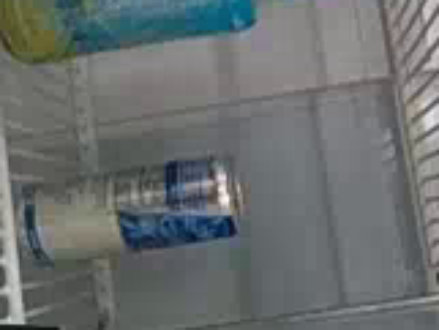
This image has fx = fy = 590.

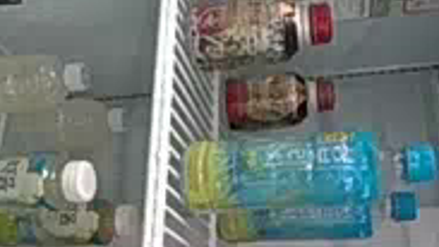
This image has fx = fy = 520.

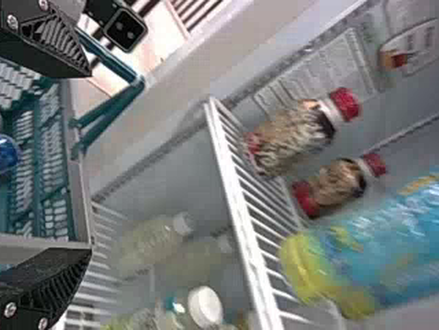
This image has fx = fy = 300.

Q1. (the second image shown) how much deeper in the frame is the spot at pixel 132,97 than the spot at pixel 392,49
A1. 11.8 centimeters

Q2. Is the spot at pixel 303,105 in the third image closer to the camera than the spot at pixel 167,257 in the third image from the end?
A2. Yes

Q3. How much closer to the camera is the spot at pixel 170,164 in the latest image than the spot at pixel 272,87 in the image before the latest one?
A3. 14.0 centimeters

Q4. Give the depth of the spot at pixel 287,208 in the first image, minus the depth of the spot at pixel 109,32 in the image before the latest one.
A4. -13.8 centimeters

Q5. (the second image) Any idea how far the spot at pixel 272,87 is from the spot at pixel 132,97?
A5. 26.7 centimeters

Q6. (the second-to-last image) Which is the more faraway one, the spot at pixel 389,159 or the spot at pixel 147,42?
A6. The spot at pixel 147,42

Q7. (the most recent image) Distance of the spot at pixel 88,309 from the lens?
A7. 39.9 centimeters

